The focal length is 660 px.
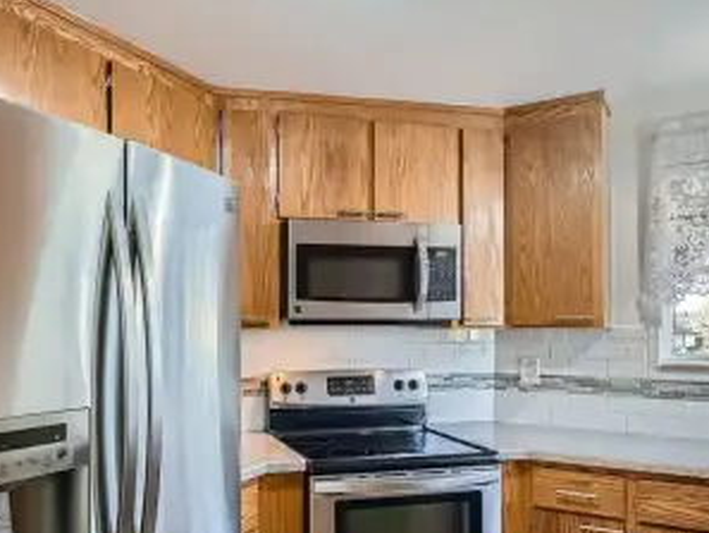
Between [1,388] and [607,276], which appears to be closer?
[1,388]

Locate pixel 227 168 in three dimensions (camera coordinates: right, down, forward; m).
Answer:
(-0.50, -0.37, 2.52)

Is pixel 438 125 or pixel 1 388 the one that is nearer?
pixel 1 388

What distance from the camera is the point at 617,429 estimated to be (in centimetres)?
294

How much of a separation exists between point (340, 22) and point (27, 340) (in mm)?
1439

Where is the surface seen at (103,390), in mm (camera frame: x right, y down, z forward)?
(-462, 229, 1135)

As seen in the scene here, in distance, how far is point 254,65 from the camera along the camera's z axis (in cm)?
237

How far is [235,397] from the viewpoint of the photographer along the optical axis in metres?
1.58

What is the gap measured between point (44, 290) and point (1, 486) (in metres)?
0.33

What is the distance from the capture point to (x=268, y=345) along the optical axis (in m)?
2.76

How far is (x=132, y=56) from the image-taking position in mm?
2109

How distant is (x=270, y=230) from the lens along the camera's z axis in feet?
8.39

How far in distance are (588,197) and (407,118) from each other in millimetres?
783

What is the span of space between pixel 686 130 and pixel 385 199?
122 centimetres

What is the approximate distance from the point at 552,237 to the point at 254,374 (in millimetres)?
1345

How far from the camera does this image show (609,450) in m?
2.53

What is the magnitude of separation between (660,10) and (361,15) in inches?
33.7

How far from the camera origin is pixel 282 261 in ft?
8.40

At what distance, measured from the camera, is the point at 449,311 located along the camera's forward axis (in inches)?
109

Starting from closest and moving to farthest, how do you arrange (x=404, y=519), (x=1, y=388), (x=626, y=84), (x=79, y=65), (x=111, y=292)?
(x=1, y=388), (x=111, y=292), (x=79, y=65), (x=404, y=519), (x=626, y=84)

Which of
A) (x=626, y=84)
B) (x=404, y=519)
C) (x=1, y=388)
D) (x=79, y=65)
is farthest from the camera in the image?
(x=626, y=84)

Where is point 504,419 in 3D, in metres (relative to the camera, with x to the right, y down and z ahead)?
(0.67, 0.72, 3.12)

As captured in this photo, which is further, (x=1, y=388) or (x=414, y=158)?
(x=414, y=158)
